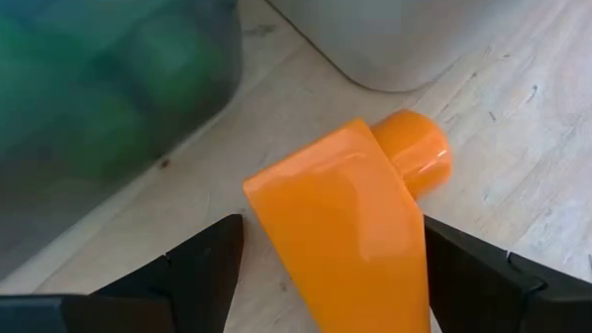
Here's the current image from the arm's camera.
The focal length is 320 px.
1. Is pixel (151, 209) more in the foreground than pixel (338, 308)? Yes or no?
No.
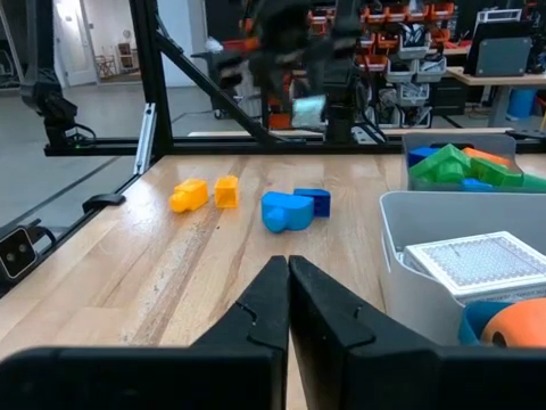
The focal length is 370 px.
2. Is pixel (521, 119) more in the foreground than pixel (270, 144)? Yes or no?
No.
